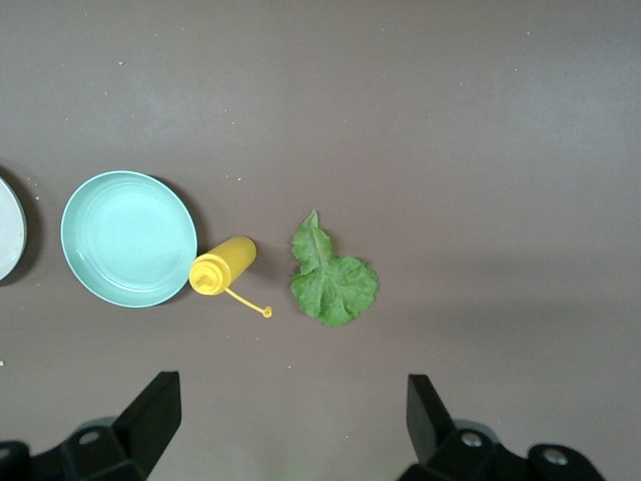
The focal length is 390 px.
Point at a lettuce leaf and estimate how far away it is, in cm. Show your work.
Location: (333, 288)
Edge pixels: (292, 243), (360, 313)
Apparent size = sqrt((360 - 292)^2 + (313 - 243)^2) = 98 px
Physical size: about 14.3 cm
Depth = focal length * physical size / apparent size = 390 * 14.3 / 98 = 56.9 cm
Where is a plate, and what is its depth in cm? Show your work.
Location: (127, 230)
Edge pixels: (129, 171), (129, 307)
Apparent size = 307 - 171 = 136 px
Physical size: about 19.8 cm
Depth = focal length * physical size / apparent size = 390 * 19.8 / 136 = 56.8 cm
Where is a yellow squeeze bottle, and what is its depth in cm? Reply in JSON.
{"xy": [216, 268], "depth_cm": 41.9}
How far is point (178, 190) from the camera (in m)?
0.556
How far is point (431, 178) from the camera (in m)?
0.536
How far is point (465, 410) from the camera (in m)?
0.601
